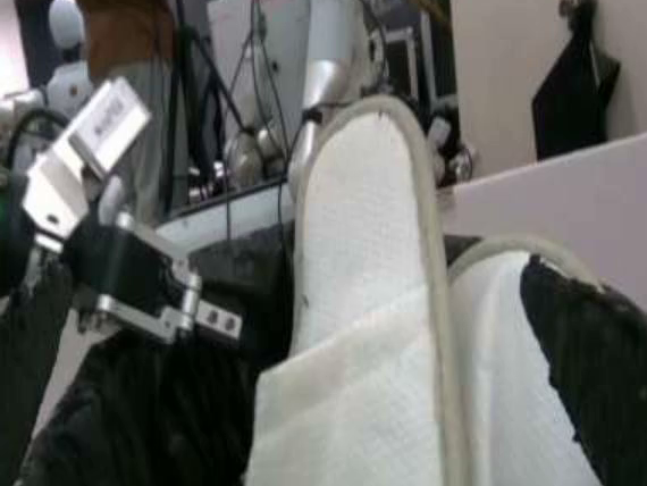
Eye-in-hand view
From the camera, the spot at pixel (556, 102) is more distant than the spot at pixel (174, 450) by 130.1 centimeters.
From the camera, the spot at pixel (165, 142) is more distant than the spot at pixel (148, 440) by 158.9 centimeters.
From the camera, the spot at pixel (579, 84) is more distant than the spot at pixel (336, 50) by 43.0 centimeters.
The scene depth at the spot at pixel (286, 15) is 119.2 centimeters.
Measured in 3D, the distance from the spot at pixel (579, 84) to the spot at pixel (165, 142) is 124.6 centimeters.
